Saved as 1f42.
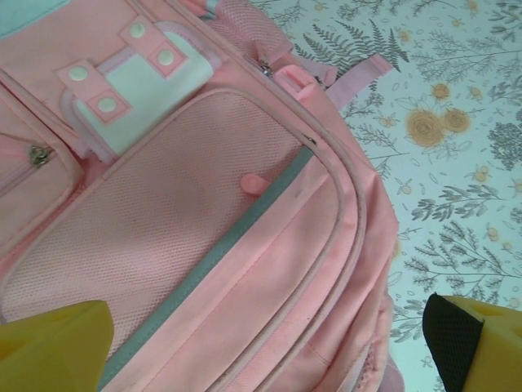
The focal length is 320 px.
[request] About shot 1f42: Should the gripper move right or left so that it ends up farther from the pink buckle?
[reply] right
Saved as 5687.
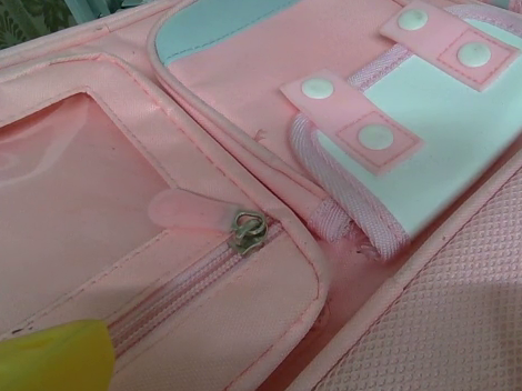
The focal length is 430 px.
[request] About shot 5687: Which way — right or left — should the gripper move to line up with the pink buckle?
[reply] right
